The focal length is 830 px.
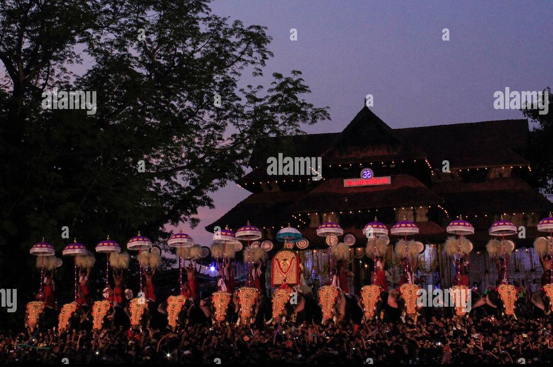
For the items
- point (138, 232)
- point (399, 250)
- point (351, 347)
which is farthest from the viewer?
point (138, 232)

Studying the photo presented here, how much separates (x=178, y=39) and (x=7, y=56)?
647 centimetres

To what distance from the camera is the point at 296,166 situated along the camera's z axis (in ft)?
118

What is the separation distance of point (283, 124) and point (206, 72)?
3.71 m

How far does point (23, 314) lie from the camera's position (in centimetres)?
2876

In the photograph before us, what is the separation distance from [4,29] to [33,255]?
29.0ft

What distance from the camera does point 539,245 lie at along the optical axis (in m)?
23.5

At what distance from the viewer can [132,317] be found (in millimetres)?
23403

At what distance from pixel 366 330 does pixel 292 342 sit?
1967 mm

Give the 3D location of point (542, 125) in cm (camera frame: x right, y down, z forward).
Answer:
(1340, -293, 4169)

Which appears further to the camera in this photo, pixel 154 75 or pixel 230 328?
pixel 154 75

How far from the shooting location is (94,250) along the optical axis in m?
30.4

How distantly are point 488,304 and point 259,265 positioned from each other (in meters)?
6.65

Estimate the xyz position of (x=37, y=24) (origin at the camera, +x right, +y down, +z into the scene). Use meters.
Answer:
(-8.89, -5.92, 31.27)

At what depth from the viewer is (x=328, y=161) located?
34534 millimetres

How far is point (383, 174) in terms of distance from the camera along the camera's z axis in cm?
3454

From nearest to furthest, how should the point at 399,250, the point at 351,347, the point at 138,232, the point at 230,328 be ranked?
the point at 351,347 < the point at 230,328 < the point at 399,250 < the point at 138,232

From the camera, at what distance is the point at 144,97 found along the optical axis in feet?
102

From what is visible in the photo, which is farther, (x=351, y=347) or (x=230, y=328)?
(x=230, y=328)

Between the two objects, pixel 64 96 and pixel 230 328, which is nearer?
pixel 230 328

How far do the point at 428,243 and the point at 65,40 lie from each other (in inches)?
618

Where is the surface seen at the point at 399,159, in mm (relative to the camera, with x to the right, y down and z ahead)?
(4974, -958, 33724)

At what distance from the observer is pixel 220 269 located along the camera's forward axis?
24.7m
